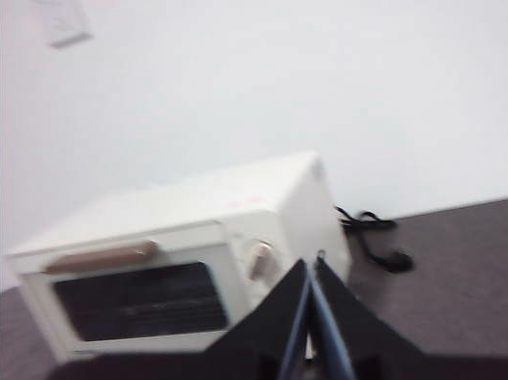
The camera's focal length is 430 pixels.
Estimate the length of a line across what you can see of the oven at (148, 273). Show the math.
True size ≈ 41.5 cm
Opposite edges: (26, 302), (341, 228)
Apparent size = sqrt((341 - 26)^2 + (302 - 228)^2) = 324 px
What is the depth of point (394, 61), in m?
0.752
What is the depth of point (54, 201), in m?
0.957
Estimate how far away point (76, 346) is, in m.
0.564
